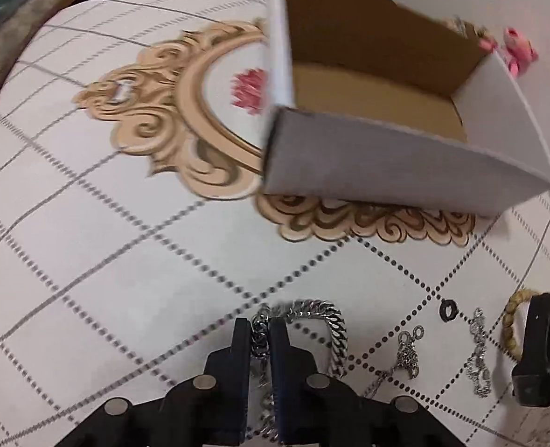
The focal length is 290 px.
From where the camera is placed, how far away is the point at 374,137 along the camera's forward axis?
3.85 inches

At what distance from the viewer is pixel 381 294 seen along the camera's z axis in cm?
14.5

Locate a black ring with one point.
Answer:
(448, 309)

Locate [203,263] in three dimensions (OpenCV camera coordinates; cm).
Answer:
(-3.5, 1.9, 13.7)

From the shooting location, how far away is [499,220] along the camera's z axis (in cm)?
18.0

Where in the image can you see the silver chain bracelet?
(320, 312)

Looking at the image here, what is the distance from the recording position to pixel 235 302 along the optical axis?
0.133 m

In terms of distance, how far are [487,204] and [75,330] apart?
259mm

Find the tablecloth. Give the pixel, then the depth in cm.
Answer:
[92,288], 12.3 cm

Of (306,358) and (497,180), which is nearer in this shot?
(306,358)

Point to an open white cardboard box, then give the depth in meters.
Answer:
(395, 130), 0.092 meters

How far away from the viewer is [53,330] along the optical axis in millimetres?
111

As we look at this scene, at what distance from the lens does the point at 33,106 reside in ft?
0.497

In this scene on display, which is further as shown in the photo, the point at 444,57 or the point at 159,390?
the point at 444,57

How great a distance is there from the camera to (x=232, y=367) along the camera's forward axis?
0.078m

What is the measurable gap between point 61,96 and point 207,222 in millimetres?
160

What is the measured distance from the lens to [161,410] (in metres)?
0.054

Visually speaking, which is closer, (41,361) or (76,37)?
(41,361)

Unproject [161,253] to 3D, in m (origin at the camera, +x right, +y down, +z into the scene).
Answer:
(-0.057, 0.014, 0.135)

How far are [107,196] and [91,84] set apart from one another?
0.104 m

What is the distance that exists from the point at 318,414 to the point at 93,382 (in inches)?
4.63
